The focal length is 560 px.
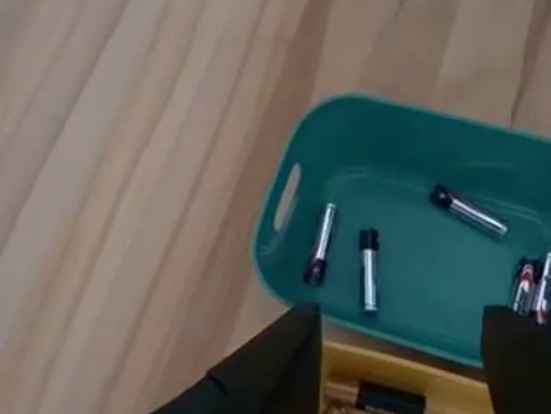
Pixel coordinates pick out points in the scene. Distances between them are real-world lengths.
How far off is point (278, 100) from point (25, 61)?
0.168 meters

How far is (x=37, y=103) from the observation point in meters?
0.369

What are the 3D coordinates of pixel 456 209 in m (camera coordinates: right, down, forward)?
(0.095, 0.001, 0.287)

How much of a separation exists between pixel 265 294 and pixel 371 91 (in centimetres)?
13.3

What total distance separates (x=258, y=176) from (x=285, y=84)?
0.061 meters

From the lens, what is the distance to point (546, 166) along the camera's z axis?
0.251 meters

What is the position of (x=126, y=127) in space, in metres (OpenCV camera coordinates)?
(-0.087, -0.047, 0.351)

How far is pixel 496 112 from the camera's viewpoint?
30.8 cm

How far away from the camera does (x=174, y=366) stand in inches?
11.63

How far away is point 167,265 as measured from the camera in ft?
1.035

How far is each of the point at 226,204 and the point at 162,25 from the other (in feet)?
0.433

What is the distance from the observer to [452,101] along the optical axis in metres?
0.315

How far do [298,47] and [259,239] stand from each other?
0.150 metres

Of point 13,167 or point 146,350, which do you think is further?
point 13,167

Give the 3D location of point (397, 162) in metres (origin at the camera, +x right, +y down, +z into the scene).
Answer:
(0.065, -0.024, 0.296)

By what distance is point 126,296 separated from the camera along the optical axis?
1.029ft

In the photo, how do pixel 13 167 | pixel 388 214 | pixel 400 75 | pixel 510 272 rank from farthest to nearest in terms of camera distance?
pixel 13 167
pixel 400 75
pixel 388 214
pixel 510 272

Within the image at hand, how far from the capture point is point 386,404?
0.838 feet

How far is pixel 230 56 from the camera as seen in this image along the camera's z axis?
1.163 ft

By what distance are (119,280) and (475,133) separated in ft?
0.664

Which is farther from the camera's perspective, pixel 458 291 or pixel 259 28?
pixel 259 28

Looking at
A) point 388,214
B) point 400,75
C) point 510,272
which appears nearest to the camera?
point 510,272

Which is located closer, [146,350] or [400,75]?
[146,350]
